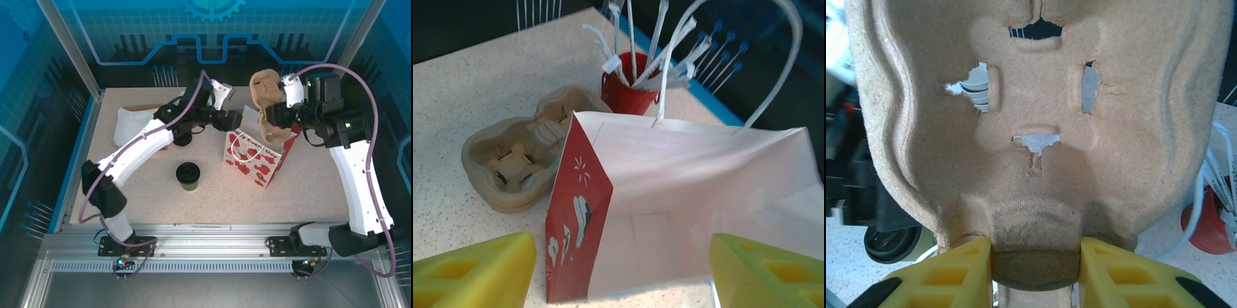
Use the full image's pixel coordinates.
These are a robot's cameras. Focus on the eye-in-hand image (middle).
### What is the depth gap between the gripper fingertips and the red cup at column 628, row 90, along the approach direction only?
13.0 inches

### Need the left-right offset of the red cup at column 628, row 90 wrt the fingertips.
0.3 inches to the right

